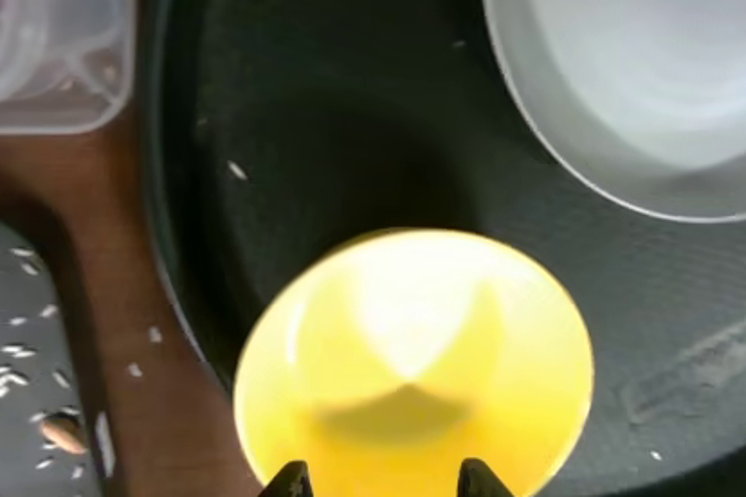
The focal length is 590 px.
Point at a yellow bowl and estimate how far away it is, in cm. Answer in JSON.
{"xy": [413, 382], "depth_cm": 24.1}
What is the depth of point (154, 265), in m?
0.218
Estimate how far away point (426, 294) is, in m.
0.228
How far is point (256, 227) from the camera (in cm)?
21.6
